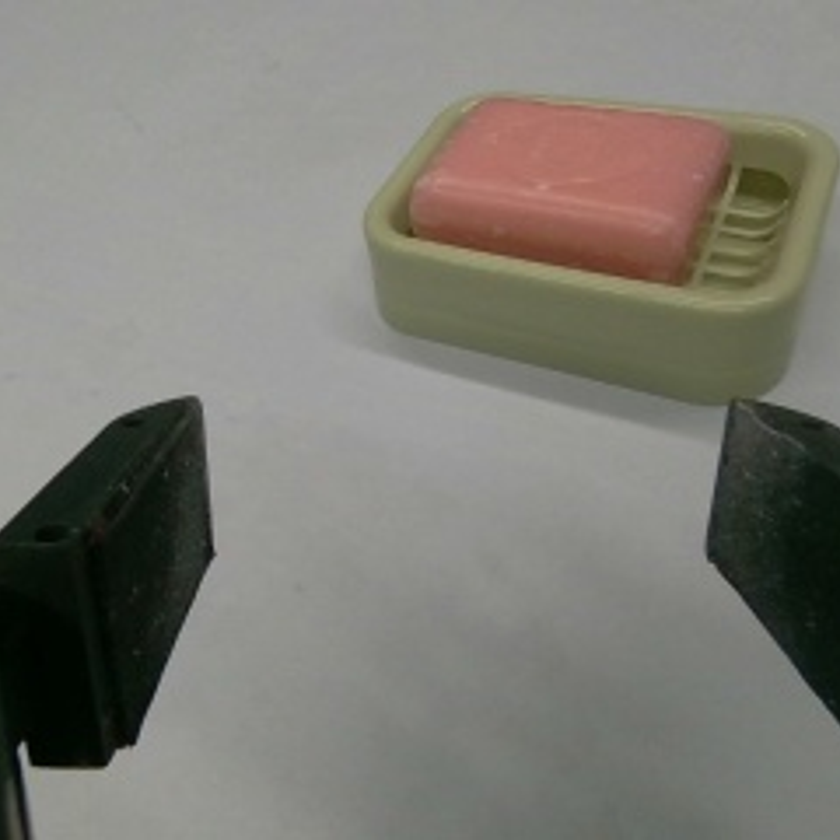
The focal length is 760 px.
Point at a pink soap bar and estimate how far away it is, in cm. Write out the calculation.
Position in the image: (561, 183)
Opposite edges: (435, 159), (708, 205)
Size in the image = sqrt((708 - 435)^2 + (205 - 159)^2) = 277 px
Actual size ≈ 7.4 cm
Distance from the camera = focal length * actual size / size in the image = 760 * 7.4 / 277 = 20.3 cm
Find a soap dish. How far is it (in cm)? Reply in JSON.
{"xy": [691, 341], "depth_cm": 18.7}
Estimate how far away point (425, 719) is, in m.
0.165
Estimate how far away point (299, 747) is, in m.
0.166
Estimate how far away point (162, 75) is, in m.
0.382
